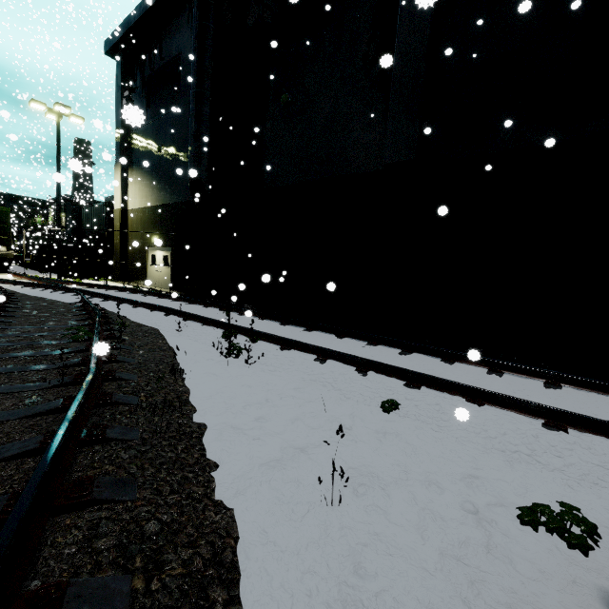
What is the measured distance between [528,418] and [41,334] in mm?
8282

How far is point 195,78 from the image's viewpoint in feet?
39.9

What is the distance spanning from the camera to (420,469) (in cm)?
281

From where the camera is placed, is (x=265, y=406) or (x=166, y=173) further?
(x=166, y=173)

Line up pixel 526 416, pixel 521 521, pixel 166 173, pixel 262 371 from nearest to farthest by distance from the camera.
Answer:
pixel 521 521, pixel 526 416, pixel 262 371, pixel 166 173

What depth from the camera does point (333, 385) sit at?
4.64m

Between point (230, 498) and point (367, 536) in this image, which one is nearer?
point (367, 536)

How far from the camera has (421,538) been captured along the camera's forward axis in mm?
2049

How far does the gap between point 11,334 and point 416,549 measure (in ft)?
24.4

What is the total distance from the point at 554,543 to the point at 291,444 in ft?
6.84

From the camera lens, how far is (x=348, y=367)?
527 cm

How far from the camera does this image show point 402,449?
3098 mm

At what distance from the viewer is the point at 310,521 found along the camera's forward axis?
6.95 ft

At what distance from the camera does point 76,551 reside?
1.66 metres

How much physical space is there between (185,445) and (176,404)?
91 cm

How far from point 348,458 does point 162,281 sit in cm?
1833

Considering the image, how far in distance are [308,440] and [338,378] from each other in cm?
182

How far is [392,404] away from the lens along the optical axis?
388cm

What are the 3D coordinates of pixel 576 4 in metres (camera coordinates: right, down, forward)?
(4.80, -5.31, 5.38)

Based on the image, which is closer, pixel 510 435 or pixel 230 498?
pixel 230 498

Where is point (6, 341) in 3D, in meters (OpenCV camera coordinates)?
(-5.28, 0.65, 5.39)

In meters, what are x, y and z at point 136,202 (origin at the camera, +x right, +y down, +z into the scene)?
(-11.11, -6.77, 20.14)

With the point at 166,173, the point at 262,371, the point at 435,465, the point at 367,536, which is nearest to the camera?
the point at 367,536
